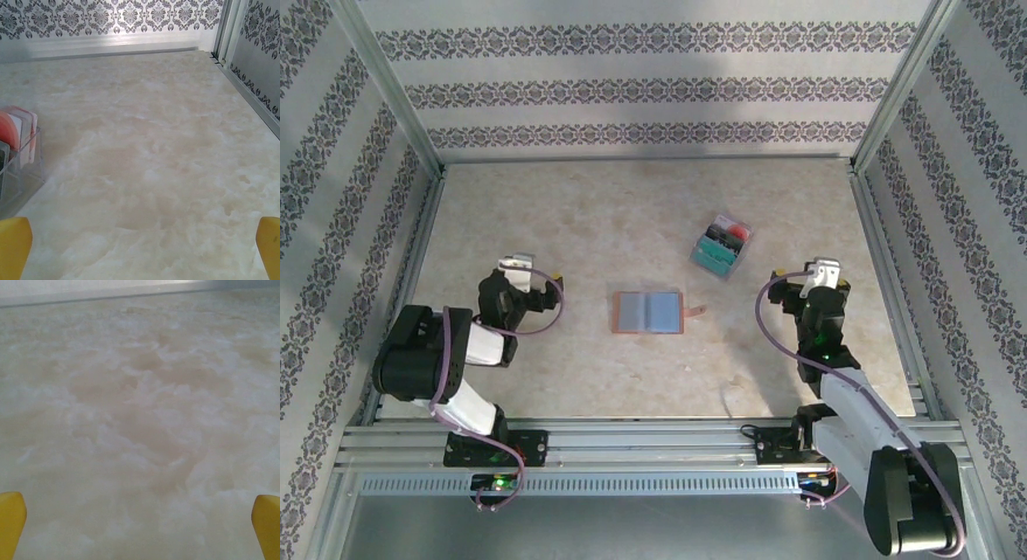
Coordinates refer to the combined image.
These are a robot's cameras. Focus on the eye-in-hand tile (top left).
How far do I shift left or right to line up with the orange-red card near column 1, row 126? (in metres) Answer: left 0.138 metres
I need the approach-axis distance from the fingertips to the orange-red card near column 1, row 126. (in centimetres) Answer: roughly 13.8 centimetres
